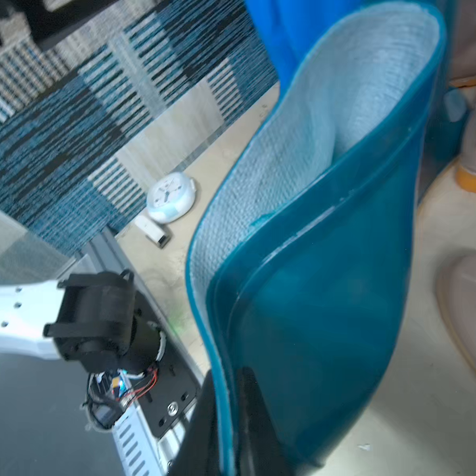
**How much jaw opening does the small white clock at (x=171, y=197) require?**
About 10.3 cm.

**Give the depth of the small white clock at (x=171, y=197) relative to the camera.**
Close to 51.0 cm.

